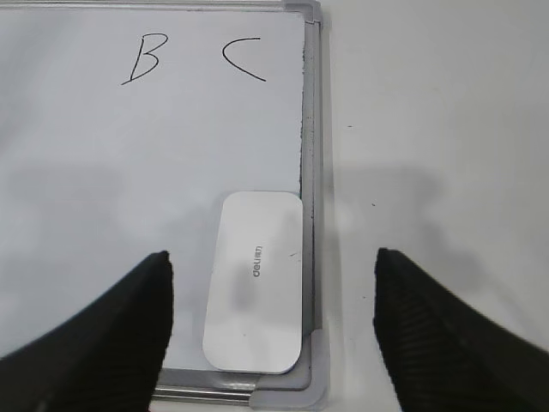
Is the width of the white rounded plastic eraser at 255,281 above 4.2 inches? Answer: No
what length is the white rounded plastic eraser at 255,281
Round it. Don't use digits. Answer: Five inches
